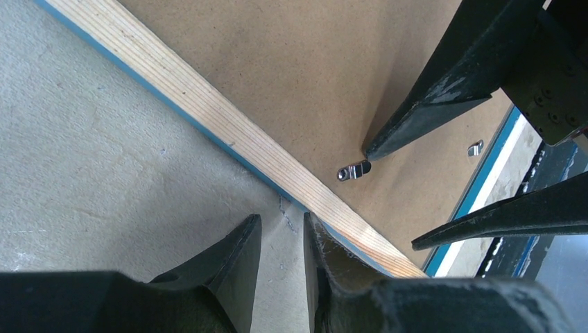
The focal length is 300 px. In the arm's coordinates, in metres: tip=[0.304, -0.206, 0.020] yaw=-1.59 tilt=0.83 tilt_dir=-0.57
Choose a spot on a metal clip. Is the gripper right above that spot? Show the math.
Metal clip: at (349, 173)
Spot straight below the gripper: (273, 214)
Offset right in the image ≈ 0.044 m
Offset up in the image ≈ 0.020 m
Image right, in the arm's axes = (cos(yaw), sin(yaw)) = (cos(-1.59), sin(-1.59)) = (-0.019, -1.000)
Image up, in the arm's axes = (-sin(yaw), cos(yaw)) = (1.000, -0.019)
Move = offset right × image right + offset up × image up = 0.044 × (-0.019, -1.000) + 0.020 × (1.000, -0.019) = (0.019, -0.044) m
New position = tip + move = (0.304, -0.206) + (0.019, -0.044) = (0.323, -0.250) m
Distance to move = √(0.019² + (-0.044)²) = 0.048 m
Lined up (within 0.02 m)? 0.048 ≥ 0.02, so no
